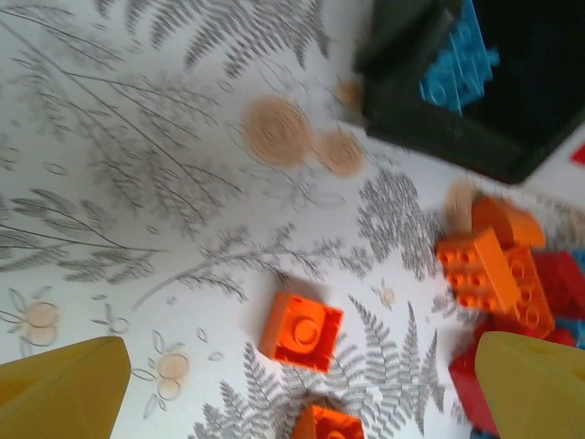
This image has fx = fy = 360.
If the red lego at [561, 276] and the stray orange brick at [302, 329] swapped places, on which side of the stray orange brick at [302, 329] would the red lego at [561, 276] then be in the image, right or left?

left

Which way do you tap the red lego at [561, 276], left or right in this view, to close the gap between it and the stray orange brick at [302, 329]?

left

